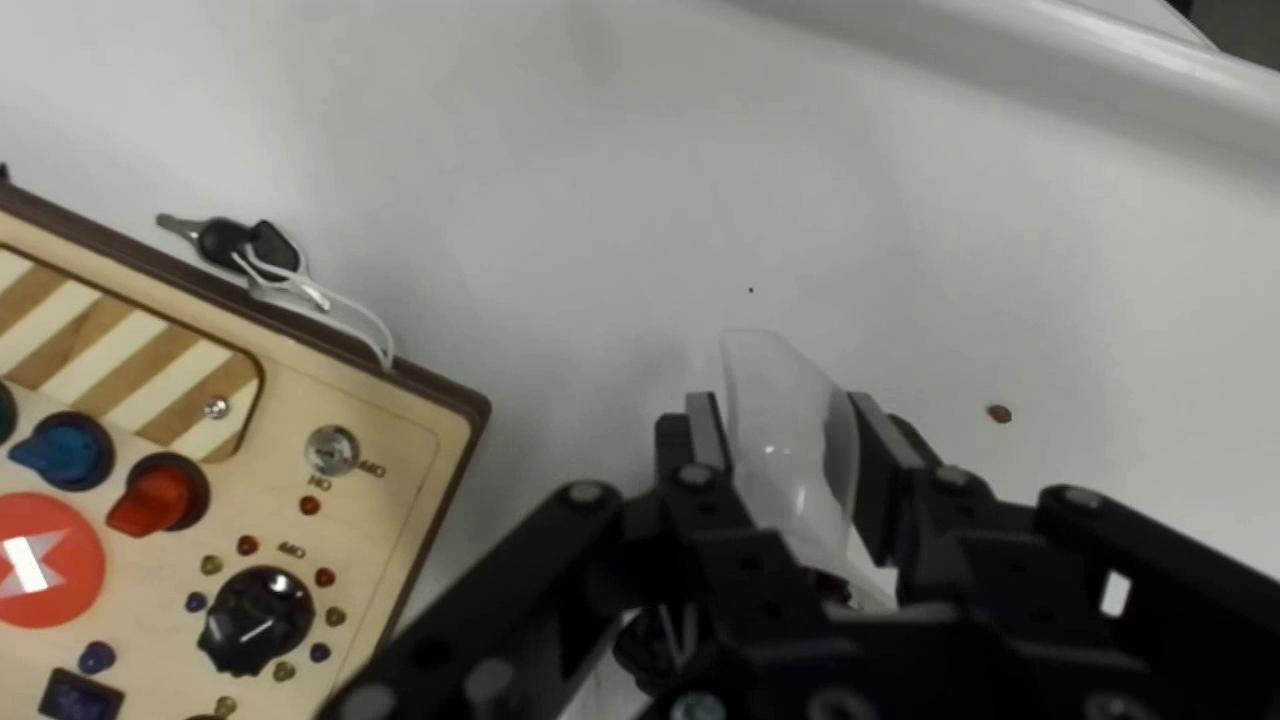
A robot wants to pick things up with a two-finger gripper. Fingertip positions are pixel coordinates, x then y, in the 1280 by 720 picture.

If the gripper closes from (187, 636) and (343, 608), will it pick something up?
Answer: Yes

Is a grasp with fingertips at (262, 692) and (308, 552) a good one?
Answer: Yes

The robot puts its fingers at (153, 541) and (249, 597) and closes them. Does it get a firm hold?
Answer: No

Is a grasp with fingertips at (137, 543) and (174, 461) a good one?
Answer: Yes

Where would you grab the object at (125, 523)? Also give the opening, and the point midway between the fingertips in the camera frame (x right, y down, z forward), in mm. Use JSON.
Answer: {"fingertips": [[132, 546], [180, 459]], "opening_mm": 30, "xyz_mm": [-133, 40, 203]}

